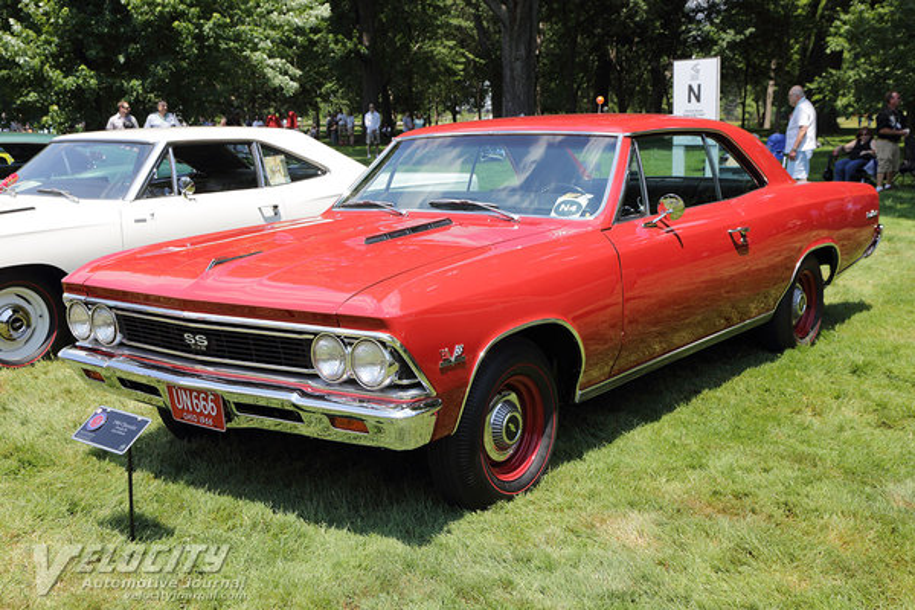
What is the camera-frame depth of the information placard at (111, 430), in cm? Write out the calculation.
Edges: (72, 437), (150, 420)
Actual size parallel to the image plane: about 30.9 cm
Apparent size = sqrt((150 - 72)^2 + (437 - 420)^2) = 80 px
Focal length: about 860 px
Distance = focal length * actual size / apparent size = 860 * 30.9 / 80 = 332.2 cm
